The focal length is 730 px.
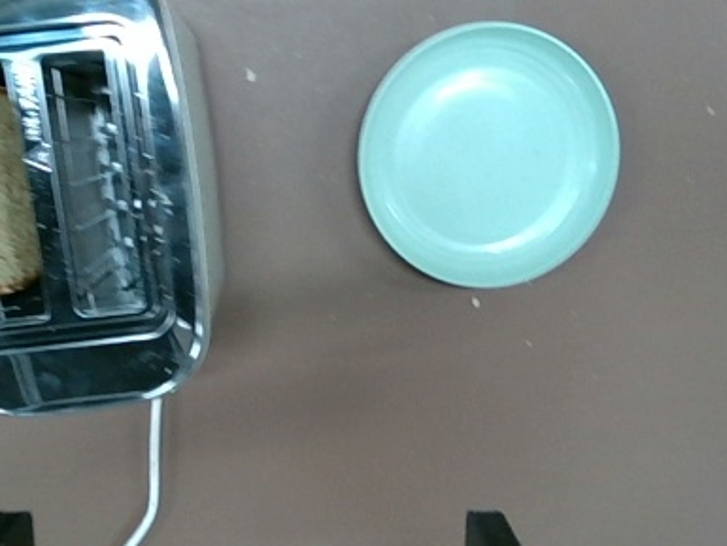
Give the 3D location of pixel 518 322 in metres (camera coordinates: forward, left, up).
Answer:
(0.616, -0.126, -0.040)

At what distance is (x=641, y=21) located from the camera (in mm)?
581

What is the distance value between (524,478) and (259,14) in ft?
1.446

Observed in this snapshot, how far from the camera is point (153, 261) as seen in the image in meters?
0.386

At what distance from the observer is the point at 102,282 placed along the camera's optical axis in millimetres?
390

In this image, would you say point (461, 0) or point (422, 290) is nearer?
point (461, 0)

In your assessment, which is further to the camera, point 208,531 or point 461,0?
point 208,531

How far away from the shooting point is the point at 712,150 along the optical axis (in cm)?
61.0

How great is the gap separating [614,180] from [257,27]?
29.6cm

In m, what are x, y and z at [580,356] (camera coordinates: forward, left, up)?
(0.630, -0.179, -0.069)

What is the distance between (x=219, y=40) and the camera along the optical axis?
0.539 metres

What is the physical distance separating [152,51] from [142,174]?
6.3 centimetres

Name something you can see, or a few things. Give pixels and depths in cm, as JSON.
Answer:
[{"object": "toaster", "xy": [170, 167], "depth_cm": 37.6}, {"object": "pale mint-green plate", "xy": [491, 153], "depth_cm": 57.9}]

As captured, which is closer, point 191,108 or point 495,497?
point 191,108

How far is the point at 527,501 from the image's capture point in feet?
2.132

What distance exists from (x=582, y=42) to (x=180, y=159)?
0.354 metres

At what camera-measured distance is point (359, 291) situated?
0.593 metres

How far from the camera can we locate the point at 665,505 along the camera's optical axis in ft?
2.192
